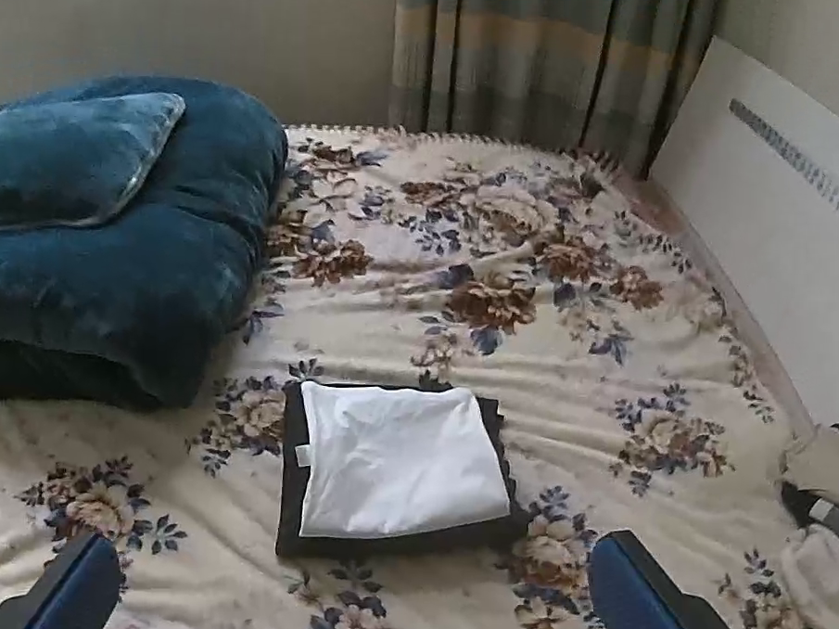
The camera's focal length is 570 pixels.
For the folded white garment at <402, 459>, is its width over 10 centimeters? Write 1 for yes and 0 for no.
1
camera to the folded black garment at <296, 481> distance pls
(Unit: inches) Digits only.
26.3
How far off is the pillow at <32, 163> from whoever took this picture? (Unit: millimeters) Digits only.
755
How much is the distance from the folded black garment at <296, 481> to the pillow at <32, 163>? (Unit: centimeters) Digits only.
64.2
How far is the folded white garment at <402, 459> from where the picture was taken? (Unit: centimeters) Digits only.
66.2
